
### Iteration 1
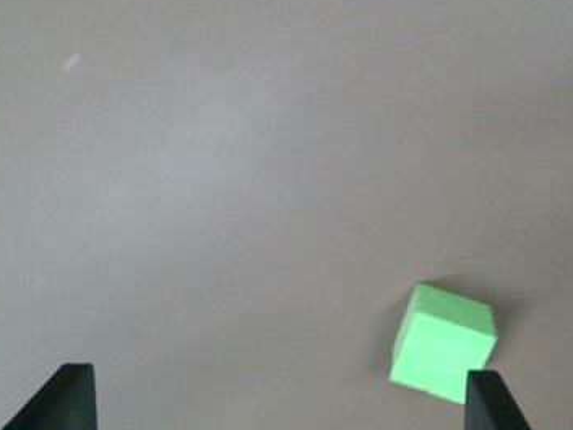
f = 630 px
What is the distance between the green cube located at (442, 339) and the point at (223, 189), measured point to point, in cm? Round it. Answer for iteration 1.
That's roughly 21 centimeters.
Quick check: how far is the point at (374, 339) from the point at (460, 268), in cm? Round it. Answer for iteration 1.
About 10 centimeters, straight-line.

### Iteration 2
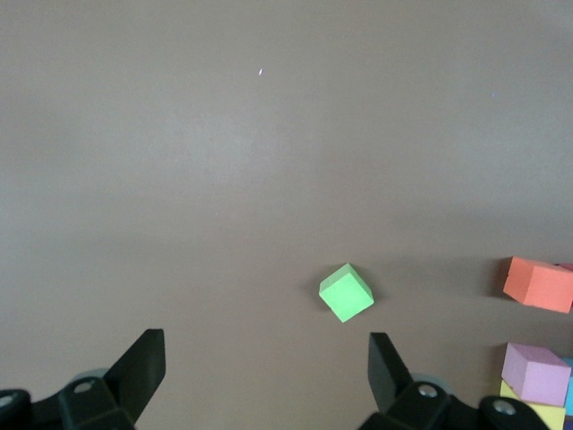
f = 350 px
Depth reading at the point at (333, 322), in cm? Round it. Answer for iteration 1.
54 centimeters.
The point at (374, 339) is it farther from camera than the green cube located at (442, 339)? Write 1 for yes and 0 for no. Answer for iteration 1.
1
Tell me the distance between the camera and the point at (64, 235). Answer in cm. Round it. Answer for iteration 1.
58 centimeters from the camera.
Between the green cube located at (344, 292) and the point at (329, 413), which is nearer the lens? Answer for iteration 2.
It's the green cube located at (344, 292).
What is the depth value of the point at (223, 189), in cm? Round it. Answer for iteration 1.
54 centimeters from the camera.
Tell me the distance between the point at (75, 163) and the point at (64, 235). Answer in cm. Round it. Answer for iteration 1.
It comes to 7 centimeters.
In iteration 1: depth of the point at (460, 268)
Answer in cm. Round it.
Looks like 51 centimeters.
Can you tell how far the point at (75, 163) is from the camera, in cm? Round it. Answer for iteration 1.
About 56 centimeters.
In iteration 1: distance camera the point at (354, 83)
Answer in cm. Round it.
Approximately 49 centimeters.
